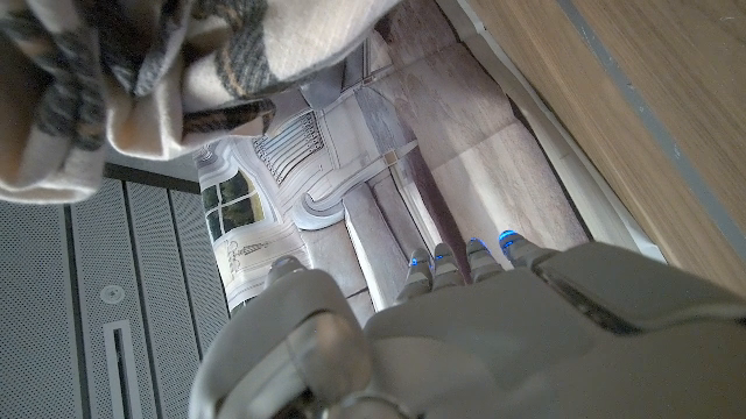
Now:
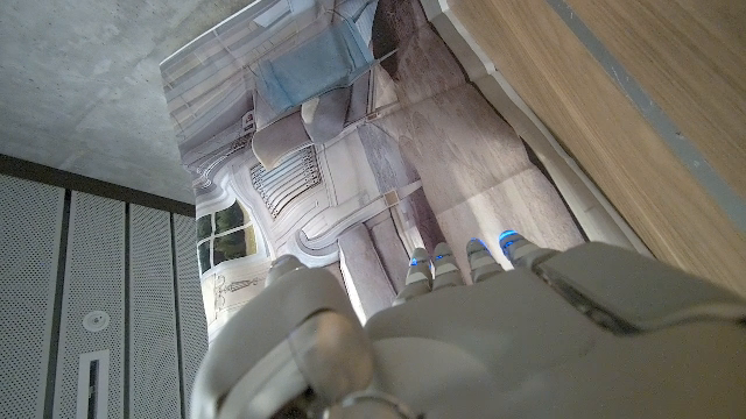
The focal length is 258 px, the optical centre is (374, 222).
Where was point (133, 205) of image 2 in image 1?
[129, 183]
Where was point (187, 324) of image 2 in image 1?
[197, 289]
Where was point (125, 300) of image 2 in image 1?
[136, 274]
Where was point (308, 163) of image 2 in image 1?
[309, 129]
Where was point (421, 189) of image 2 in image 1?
[417, 147]
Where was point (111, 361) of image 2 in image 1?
[132, 328]
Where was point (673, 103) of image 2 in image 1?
[625, 58]
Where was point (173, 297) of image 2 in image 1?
[180, 266]
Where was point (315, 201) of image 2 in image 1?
[318, 165]
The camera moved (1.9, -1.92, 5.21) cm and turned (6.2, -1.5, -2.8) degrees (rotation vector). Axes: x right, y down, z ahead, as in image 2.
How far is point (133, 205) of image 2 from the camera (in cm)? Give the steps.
Same point in image 1: (129, 183)
Lens distortion: small
Corrected for the turn = (129, 183) rotated by (-6.2, 1.5, 2.8) degrees = (146, 200)
Disparity in x = 146 - 133 = 13 px
Pixels from centre = 146 - 374 = -228 px
Depth = (focal length × move right - pixels from centre × move ahead) / disparity = (258 × 1.9 - (-228) × 5.21) / 13 = (490.2 - (-1187.88)) / 13 = 1678.08 / 13 = 129.1 cm
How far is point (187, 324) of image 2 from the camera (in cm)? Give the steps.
Same point in image 1: (197, 289)
Lens distortion: small, but non-square pixels can throw off triangulation
Estimated depth ≈ 124.6 cm
